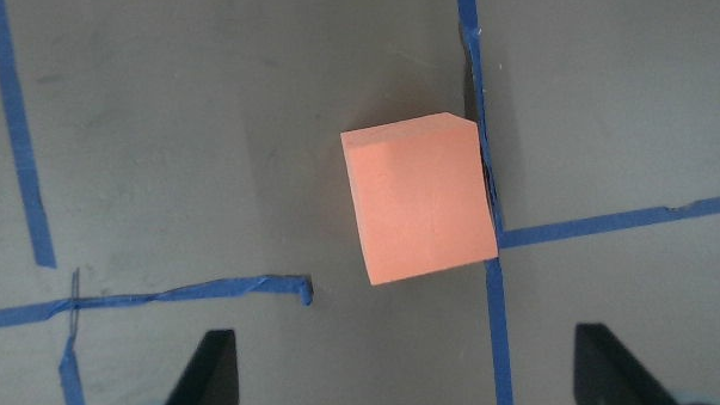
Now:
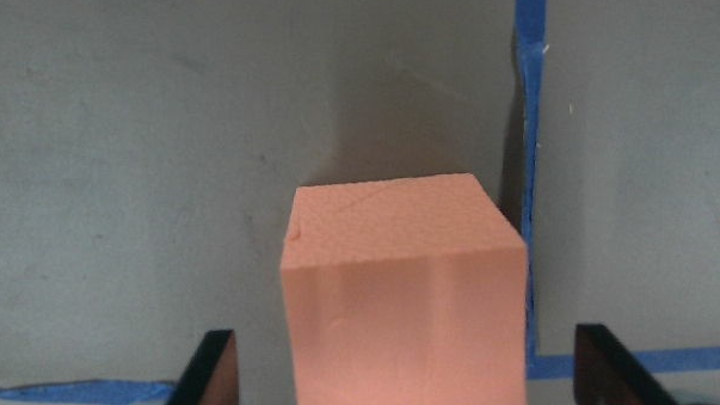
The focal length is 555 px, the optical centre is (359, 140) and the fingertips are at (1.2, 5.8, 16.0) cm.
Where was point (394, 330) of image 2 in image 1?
[413, 178]
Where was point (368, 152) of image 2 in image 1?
[382, 106]
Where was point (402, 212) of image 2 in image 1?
[408, 127]
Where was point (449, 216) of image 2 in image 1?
[435, 123]
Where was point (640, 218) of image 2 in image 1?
[553, 130]
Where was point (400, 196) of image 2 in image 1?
[406, 124]
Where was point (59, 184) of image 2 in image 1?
[193, 148]
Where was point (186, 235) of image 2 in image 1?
[274, 171]
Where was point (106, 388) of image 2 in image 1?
[228, 284]
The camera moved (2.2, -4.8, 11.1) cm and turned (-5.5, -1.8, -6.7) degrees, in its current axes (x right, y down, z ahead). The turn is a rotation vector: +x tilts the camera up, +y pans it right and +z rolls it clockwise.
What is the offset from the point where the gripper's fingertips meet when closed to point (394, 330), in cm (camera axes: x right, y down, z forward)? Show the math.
In image 1: (413, 178)
Lens distortion: small
Corrected for the turn = (413, 178) rotated by (5.5, 1.8, 6.7) degrees = (429, 132)
Shift in y = 132 − 330 = -198 px
Pixels from centre = 132 − 140 = -8 px
Depth = (focal length × move down − pixels from centre × move ahead) ÷ shift = (555 × (-4.8) − (-8) × 11.1) ÷ (-198) = (-2664 − (-88.8)) ÷ (-198) = -2575.2 ÷ (-198) = 13.0 cm
Right of the camera = (x − centre x) × depth ÷ focal length = (394 − 359) × 13.0 ÷ 555 = 0.8 cm
Down from the camera = (y − centre y) × depth ÷ focal length = (330 − 140) × 13.0 ÷ 555 = 4.5 cm
From the fingertips = (right, down, depth) − fingertips = (0.8, 4.5, 13.0) − (1.2, 5.8, 16.0) = (-0.4, -1.3, -3.0) cm
If I closed now, would that point be between the fingertips? maybe
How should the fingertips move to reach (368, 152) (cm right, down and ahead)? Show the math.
In image 1: (382, 106)
Lens distortion: small
Corrected for the turn = (382, 106) rotated by (5.5, 1.8, 6.7) degrees = (407, 56)
Shift in y = 56 − 152 = -96 px
Pixels from centre = 56 − 140 = -84 px
Depth = (focal length × move down − pixels from centre × move ahead) ÷ shift = (555 × (-4.8) − (-84) × 11.1) ÷ (-96) = (-2664 − (-932.4)) ÷ (-96) = -1731.6 ÷ (-96) = 18.0 cm
Right of the camera = (x − centre x) × depth ÷ focal length = (368 − 359) × 18.0 ÷ 555 = 0.3 cm
Down from the camera = (y − centre y) × depth ÷ focal length = (152 − 140) × 18.0 ÷ 555 = 0.4 cm
From the fingertips = (right, down, depth) − fingertips = (0.3, 0.4, 18.0) − (1.2, 5.8, 16.0) = (-0.9, -5.4, 2.0) cm
If I closed now, would that point be between the fingertips? no
